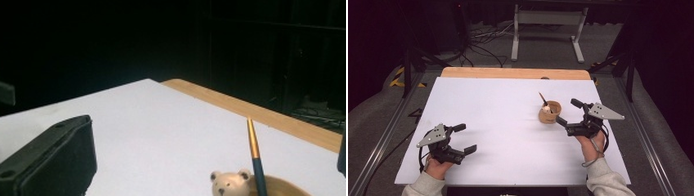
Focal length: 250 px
How far back from the lens is the spot at (311, 92)? A rough figure will do.
=> roughly 187 centimetres
From where this photo was taken, how far away is the spot at (151, 174)? A rough figure will do.
=> roughly 35 centimetres
Range to the spot at (237, 41)? A rough figure will do.
=> roughly 157 centimetres
The spot at (200, 131) or the spot at (74, 130): which one is farther away from the camera?
=> the spot at (200, 131)
For this image, is the camera closer to the spot at (117, 179) or not, when compared with the spot at (73, 194)?
=> no
Please give distance of the spot at (117, 179) from the spot at (200, 131). A rough figure will do.
=> roughly 17 centimetres
Tell me the distance between the spot at (74, 130) and the spot at (151, 174). A rough figure will do.
=> roughly 29 centimetres
